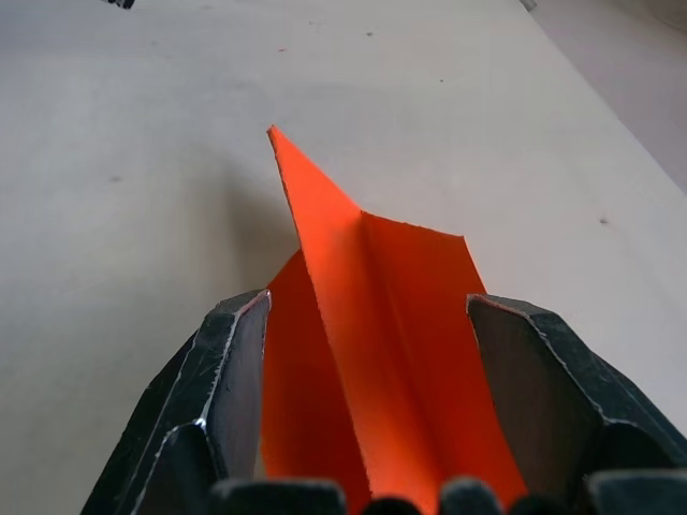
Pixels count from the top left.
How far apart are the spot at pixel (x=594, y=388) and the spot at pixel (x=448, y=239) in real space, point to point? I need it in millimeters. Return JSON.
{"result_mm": 68}
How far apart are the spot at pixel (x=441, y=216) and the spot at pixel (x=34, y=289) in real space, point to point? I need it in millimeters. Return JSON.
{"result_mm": 170}
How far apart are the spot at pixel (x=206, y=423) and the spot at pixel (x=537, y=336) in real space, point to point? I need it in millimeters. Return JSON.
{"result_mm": 55}
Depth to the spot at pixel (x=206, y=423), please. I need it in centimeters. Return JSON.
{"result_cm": 5.8}
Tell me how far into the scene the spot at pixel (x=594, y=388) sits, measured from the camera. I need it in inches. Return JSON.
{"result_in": 2.4}
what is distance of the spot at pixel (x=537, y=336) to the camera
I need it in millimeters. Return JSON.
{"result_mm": 72}
